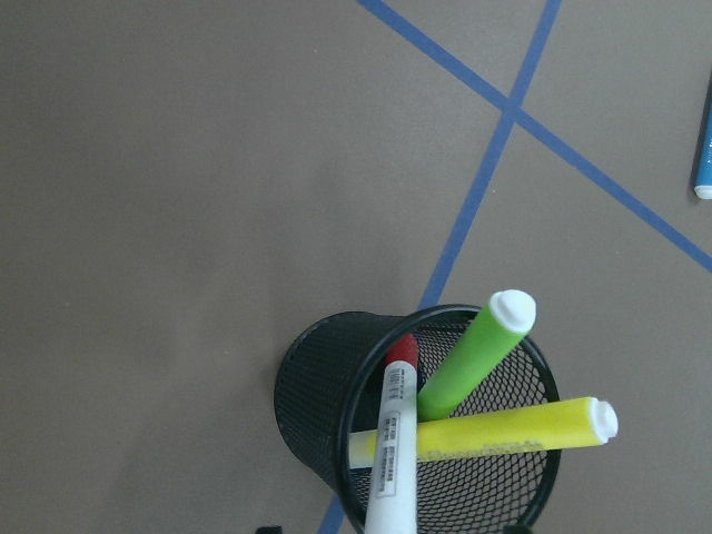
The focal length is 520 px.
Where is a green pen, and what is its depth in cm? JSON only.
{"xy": [501, 325], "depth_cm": 15.3}
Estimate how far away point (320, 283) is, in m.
0.260
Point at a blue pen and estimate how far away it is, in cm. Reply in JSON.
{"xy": [703, 184], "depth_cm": 36.7}
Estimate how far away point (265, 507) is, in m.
0.244
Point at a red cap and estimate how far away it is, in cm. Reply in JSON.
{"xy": [404, 350], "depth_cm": 20.7}
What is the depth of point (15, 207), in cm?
21.2
